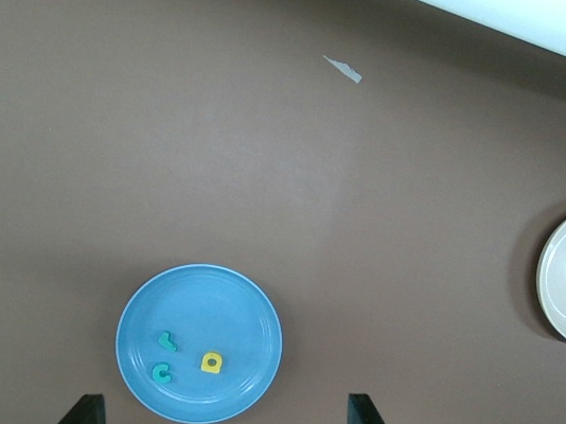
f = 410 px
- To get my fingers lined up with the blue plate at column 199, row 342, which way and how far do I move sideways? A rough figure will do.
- 6 cm to the left.
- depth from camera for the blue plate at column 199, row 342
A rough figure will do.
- 51 cm.
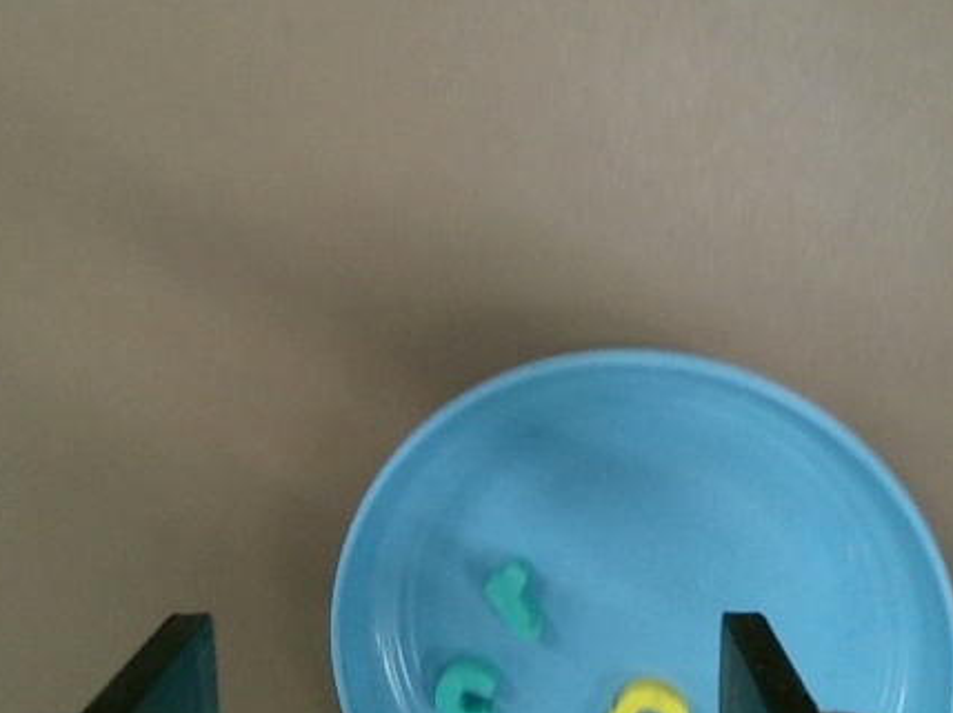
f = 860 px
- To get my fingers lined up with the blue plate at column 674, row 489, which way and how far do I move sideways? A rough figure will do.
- 6 cm to the right.
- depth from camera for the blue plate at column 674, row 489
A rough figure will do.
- 28 cm.
